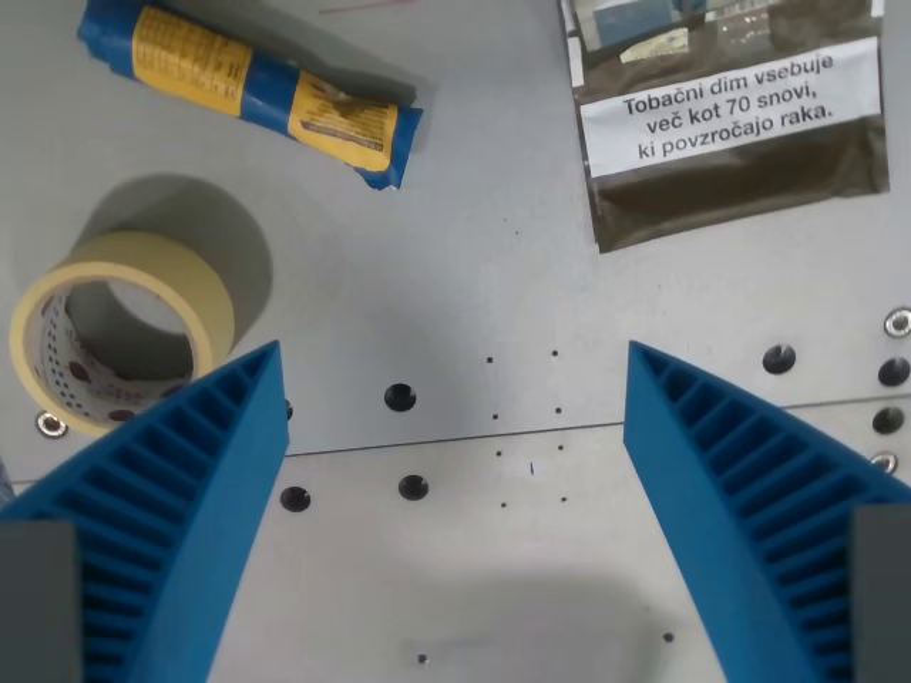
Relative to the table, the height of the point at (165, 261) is one inch.
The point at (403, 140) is one inch above the table.
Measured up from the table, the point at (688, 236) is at zero inches.
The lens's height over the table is seventeen inches.
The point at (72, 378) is one inch above the table.
